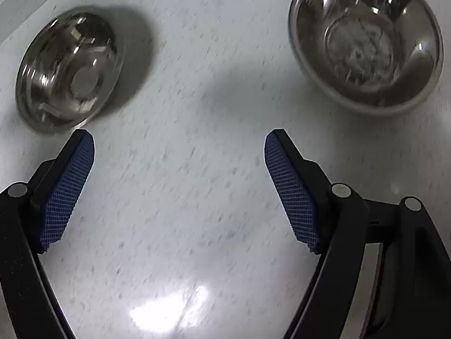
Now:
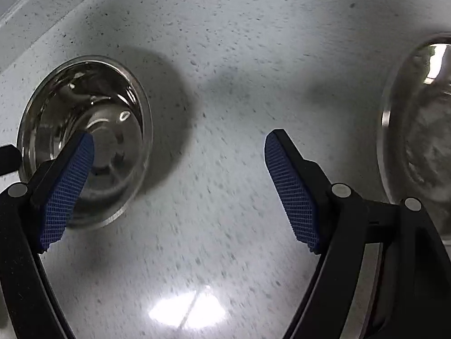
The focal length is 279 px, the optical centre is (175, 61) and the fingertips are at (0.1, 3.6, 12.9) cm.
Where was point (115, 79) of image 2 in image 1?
[95, 22]
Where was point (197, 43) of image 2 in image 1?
out of view
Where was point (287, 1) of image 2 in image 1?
out of view
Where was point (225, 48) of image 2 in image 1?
out of view
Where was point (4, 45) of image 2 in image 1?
[3, 19]
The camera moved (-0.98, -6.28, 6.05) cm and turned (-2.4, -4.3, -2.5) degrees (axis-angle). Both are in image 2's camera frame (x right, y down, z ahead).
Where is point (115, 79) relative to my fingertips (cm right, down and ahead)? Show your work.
In image 1: (95, 22)
Lens distortion: small
Without the rotation = (95, 22) rotated by (2.4, 4.3, 2.5) degrees = (119, 8)
Shift in y = 8 − 79 = -71 px
Pixels from centre = 8 − 61 = -53 px
Depth = (focal length × move down − pixels from centre × move ahead) ÷ shift = (279 × (-6.28) − (-53) × 6.05) ÷ (-71) = (-1752.12 − (-320.65)) ÷ (-71) = -1431.47 ÷ (-71) = 20.2 cm
Right of the camera ≈ -4.5 cm
Down from the camera ≈ 1.4 cm
From the fingertips = (right, down, depth) − fingertips = (-4.5, 1.4, 20.2) − (0.1, 3.6, 12.9) = (-4.6, -2.2, 7.3) cm
Would closing now pinch that exact spot? no
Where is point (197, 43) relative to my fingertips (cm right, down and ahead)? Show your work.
In image 1: out of view, so can't triangulate
Estimated depth ≈ 21.4 cm
Right of the camera = (x − centre x) × depth ÷ focal length = (197 − 175) × 21.4 ÷ 279 = 1.7 cm
Down from the camera = (y − centre y) × depth ÷ focal length = (43 − 61) × 21.4 ÷ 279 = -1.4 cm
From the fingertips = (right, down, depth) − fingertips = (1.7, -1.4, 21.4) − (0.1, 3.6, 12.9) = (1.6, -5.0, 8.5) cm
Would closing now pinch that exact spot? no
